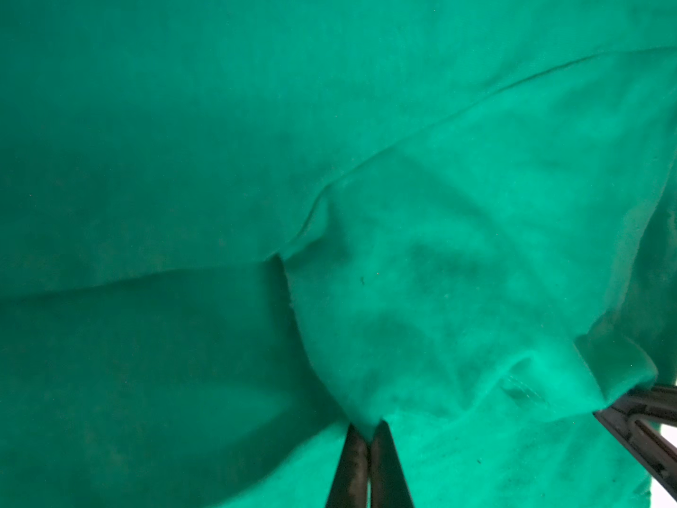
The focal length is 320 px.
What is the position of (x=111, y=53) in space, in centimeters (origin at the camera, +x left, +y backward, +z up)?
(4.4, -6.8, 3.7)

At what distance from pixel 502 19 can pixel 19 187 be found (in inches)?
4.97

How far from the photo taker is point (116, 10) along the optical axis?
6.6 cm

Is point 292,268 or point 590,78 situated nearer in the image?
point 292,268

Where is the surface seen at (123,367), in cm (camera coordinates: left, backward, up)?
(5.1, -8.1, -2.6)

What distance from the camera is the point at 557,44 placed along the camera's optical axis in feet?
0.339

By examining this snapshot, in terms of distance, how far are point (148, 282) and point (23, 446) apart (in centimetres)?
4.1

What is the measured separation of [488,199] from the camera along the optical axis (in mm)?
105

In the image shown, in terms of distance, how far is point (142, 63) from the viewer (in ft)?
0.229

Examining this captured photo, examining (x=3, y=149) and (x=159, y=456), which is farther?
(x=159, y=456)

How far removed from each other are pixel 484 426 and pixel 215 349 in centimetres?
10.7

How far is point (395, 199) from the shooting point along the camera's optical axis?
91 millimetres

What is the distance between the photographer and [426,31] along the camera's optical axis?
8.5 centimetres

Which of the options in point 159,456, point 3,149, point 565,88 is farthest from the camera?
point 565,88

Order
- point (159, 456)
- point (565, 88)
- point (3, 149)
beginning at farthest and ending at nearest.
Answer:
point (565, 88) → point (159, 456) → point (3, 149)

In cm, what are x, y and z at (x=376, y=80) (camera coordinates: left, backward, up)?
(-1.0, -8.4, 4.2)

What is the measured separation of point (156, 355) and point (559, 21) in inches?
6.05

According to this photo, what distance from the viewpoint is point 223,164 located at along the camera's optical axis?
7.9 cm

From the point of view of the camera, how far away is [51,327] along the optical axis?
7.5 centimetres

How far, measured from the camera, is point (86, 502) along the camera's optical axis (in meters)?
0.082

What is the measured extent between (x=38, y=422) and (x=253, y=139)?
7.7 centimetres

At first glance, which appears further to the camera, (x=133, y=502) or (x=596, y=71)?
(x=596, y=71)

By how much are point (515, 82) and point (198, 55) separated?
0.092 m
